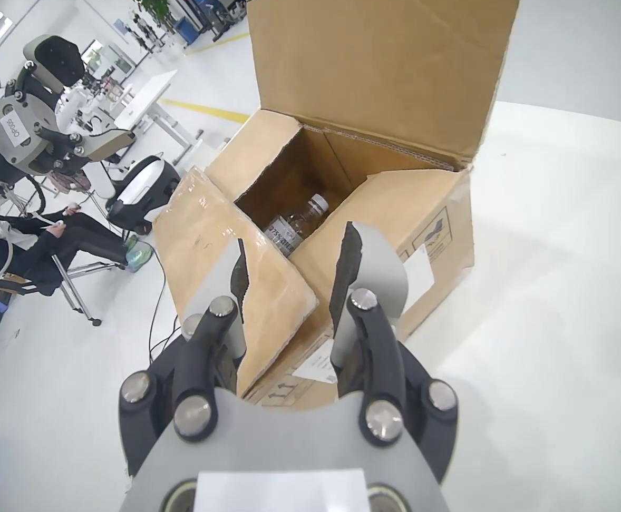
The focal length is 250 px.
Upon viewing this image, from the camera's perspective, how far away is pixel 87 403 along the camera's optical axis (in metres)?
1.509

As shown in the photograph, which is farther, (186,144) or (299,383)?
(186,144)

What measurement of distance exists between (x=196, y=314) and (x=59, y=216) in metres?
2.371

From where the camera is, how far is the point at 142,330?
5.089 feet

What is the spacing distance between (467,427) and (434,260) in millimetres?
158

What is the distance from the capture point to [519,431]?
0.210 meters

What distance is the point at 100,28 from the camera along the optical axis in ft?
14.184

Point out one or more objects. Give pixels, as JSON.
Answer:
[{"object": "clear bottle", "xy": [299, 223]}]

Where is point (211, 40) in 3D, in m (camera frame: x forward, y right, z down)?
(4.140, -1.789, -3.885)

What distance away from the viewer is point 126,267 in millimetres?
1948

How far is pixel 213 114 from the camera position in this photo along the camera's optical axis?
2536 millimetres

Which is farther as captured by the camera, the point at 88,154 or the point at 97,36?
the point at 97,36

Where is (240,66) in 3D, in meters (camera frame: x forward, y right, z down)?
(2.782, -0.829, -2.227)

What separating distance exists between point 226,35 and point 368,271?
5392 millimetres

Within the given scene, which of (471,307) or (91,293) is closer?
(471,307)

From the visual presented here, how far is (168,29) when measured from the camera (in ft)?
14.381

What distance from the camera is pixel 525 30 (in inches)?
42.18

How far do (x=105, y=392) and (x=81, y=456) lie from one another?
380 mm
